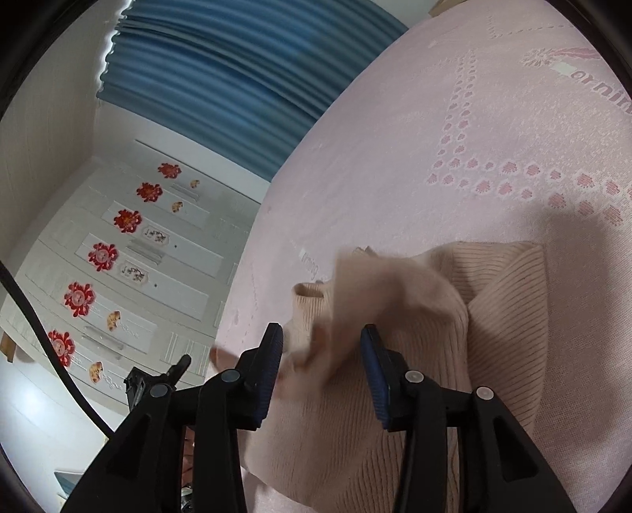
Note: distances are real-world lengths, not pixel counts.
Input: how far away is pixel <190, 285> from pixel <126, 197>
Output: It comes to 1.06 metres.
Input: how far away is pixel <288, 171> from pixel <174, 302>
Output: It comes to 1.26 metres.
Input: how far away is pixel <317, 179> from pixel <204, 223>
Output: It comes to 1.79 metres.
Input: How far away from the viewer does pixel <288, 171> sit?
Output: I'd estimate 1.14 metres.
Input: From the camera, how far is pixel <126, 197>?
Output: Somewhere near 1.60 metres.
